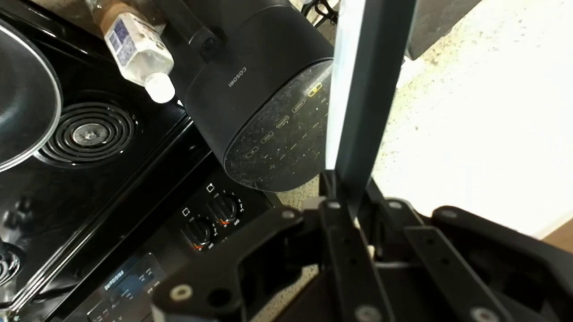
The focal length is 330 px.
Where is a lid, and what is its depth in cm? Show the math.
Pixel: (160, 88)
Edges: (152, 73), (166, 101)
Apparent size = √((166 − 152)² + (101 − 73)²) = 31 px
True size ≈ 3.9 cm
Depth = focal length × true size ÷ apparent size = 330 × 3.9 ÷ 31 = 41.5 cm
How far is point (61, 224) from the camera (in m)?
0.73
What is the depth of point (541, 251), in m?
0.10
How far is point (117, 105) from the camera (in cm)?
57.9
